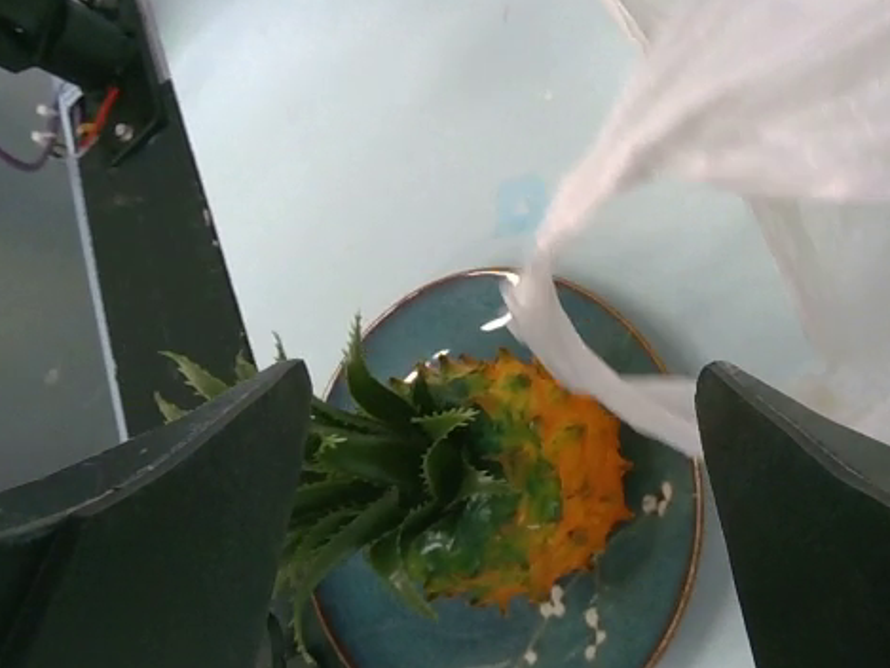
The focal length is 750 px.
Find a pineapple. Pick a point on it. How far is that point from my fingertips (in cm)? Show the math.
Where the fingertips would meet: at (491, 369), depth ≈ 14.9 cm
Pineapple: at (471, 477), depth ≈ 23.7 cm
Ahead = object depth - fingertip depth = 23.7 - 14.9 = 8.8 cm
Right of the fingertips ≈ -0.7 cm
Down from the fingertips ≈ 4.5 cm
Distance = sqrt(ahead^2 + right^2 + down^2) = sqrt(8.8^2 + (-0.7)^2 + 4.5^2) = 9.9 cm
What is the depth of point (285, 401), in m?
0.132
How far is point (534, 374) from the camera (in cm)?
28.7
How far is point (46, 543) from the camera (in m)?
0.066
